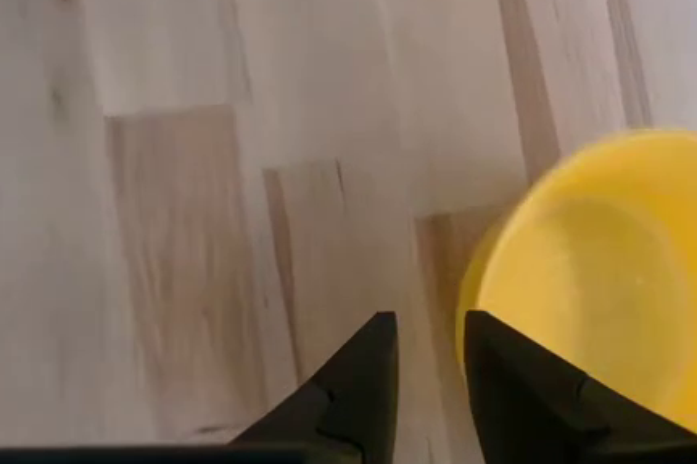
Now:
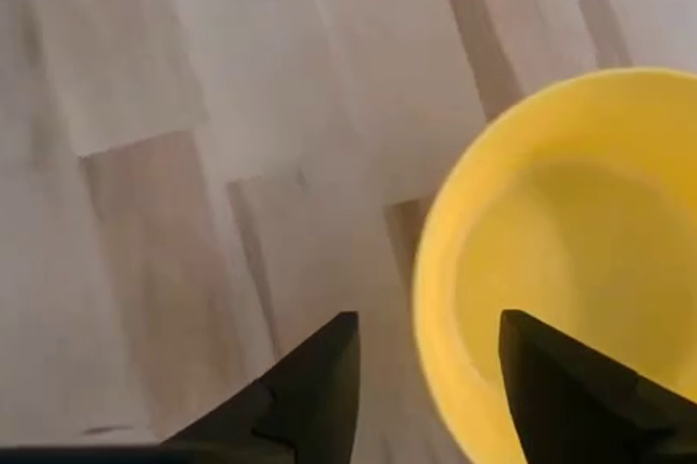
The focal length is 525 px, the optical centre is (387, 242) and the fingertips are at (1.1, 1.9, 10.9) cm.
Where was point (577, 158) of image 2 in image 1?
[599, 199]
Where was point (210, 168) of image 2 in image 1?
[247, 151]
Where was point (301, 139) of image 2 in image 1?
[343, 137]
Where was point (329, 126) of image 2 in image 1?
[373, 128]
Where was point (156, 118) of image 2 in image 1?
[196, 89]
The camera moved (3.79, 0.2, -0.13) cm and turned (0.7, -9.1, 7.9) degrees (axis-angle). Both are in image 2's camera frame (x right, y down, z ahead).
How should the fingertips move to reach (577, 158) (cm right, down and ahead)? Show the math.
Match in image 1: (599, 199)
Lens distortion: small
With the camera's turn undone = (599, 199) rotated by (-0.7, 9.1, -7.9) degrees = (694, 165)
Shift in x = 694 - 577 = 117 px
Pixels from centre = 694 - 387 = 307 px
Depth = (focal length * move right - pixels from centre * move ahead) / shift = (525 * 3.79 - 307 * (-0.13)) / 117 = (1989.75 - (-39.91)) / 117 = 2029.66 / 117 = 17.3 cm
Right of the camera = (x - centre x) * depth / focal length = (577 - 387) * 17.3 / 525 = 6.3 cm
Down from the camera = (y - centre y) * depth / focal length = (158 - 242) * 17.3 / 525 = -2.8 cm
From the fingertips = (right, down, depth) - fingertips = (6.3, -2.8, 17.3) - (1.1, 1.9, 10.9) = (5.2, -4.7, 6.4) cm
Between the fingers? no
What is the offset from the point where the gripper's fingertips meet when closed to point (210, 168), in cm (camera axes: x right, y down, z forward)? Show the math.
Match in image 1: (247, 151)
Lens distortion: small
With the camera's turn undone = (247, 151) rotated by (-0.7, 9.1, -7.9) degrees = (323, 174)
Shift in x = 323 - 210 = 113 px
Pixels from centre = 323 - 387 = -64 px
Depth = (focal length * move right - pixels from centre * move ahead) / shift = (525 * 3.79 - (-64) * (-0.13)) / 113 = (1989.75 - 8.32) / 113 = 1981.43 / 113 = 17.5 cm
Right of the camera = (x - centre x) * depth / focal length = (210 - 387) * 17.5 / 525 = -5.9 cm
Down from the camera = (y - centre y) * depth / focal length = (168 - 242) * 17.5 / 525 = -2.5 cm
From the fingertips = (right, down, depth) - fingertips = (-5.9, -2.5, 17.5) - (1.1, 1.9, 10.9) = (-7.0, -4.4, 6.6) cm
Between the fingers? no
